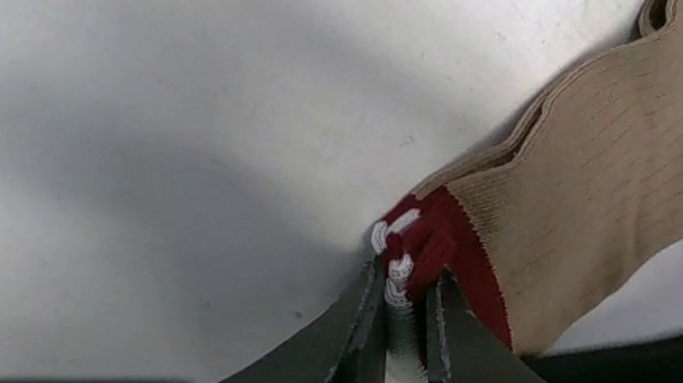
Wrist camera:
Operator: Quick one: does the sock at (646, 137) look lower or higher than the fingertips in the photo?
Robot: Higher.
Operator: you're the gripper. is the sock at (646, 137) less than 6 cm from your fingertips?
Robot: No.
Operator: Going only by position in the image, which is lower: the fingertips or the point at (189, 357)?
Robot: The point at (189, 357).
